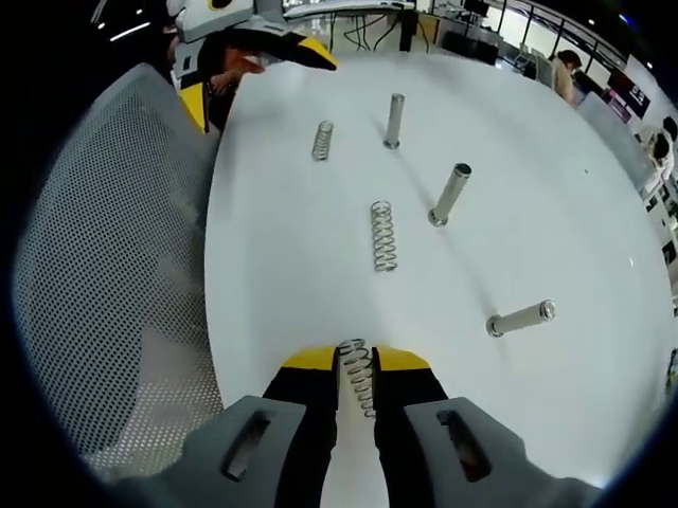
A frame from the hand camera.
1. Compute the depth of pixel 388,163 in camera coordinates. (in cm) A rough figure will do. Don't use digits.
twenty centimetres
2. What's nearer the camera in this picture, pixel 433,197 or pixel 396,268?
pixel 396,268
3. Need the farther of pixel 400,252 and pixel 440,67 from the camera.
pixel 440,67
